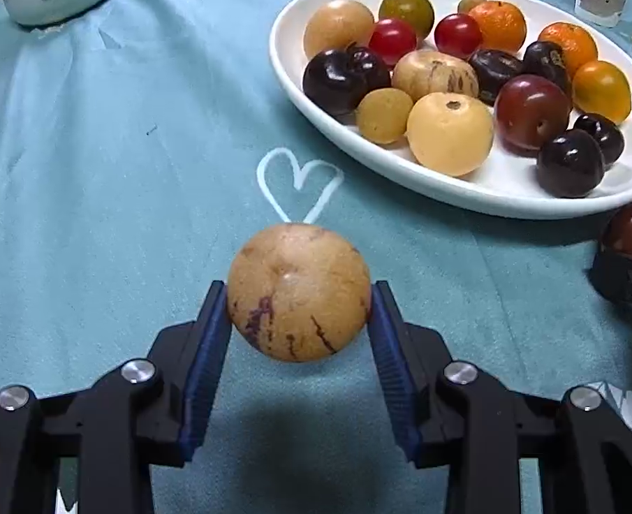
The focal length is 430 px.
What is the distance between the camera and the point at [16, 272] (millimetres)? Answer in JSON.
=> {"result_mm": 164}
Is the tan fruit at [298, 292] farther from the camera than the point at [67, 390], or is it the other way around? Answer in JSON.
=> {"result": "point at [67, 390]"}
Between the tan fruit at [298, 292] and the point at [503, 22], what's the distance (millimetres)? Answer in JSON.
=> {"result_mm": 247}
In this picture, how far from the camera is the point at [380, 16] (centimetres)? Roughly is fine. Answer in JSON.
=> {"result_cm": 25}
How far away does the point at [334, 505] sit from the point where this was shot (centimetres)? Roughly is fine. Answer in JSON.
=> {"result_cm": 12}
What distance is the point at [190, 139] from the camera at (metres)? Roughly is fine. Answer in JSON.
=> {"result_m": 0.22}
